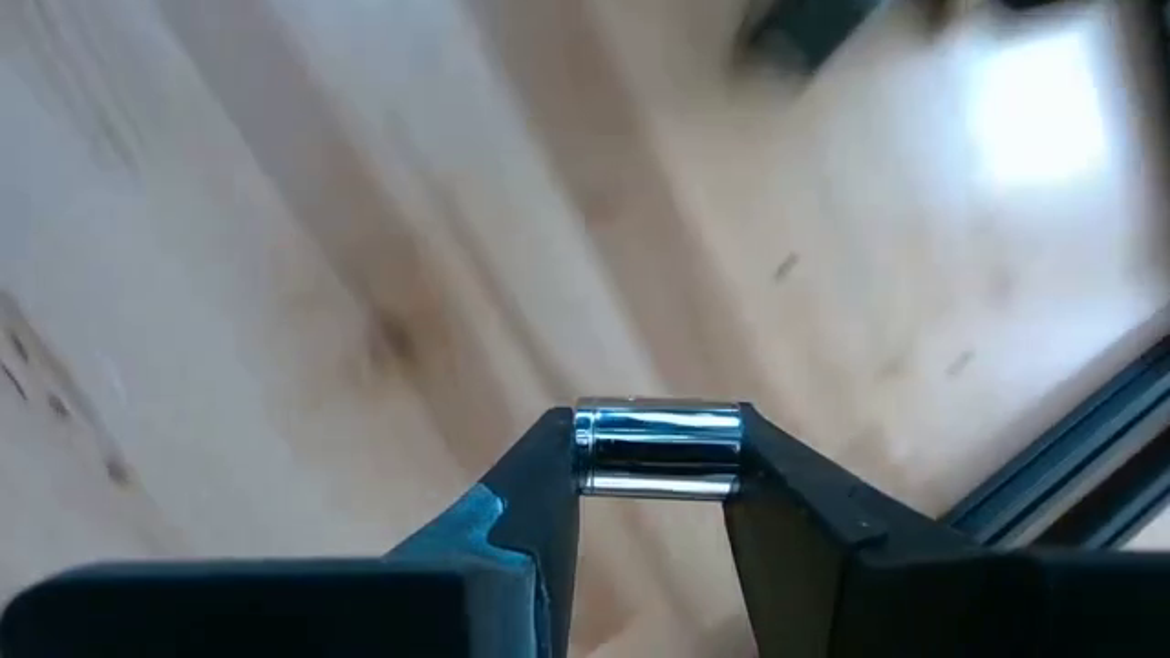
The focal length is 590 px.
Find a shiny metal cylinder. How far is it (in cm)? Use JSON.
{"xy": [655, 445], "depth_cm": 9.4}
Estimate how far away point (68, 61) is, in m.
0.174
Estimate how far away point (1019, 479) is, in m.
0.309
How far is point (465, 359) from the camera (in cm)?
22.1
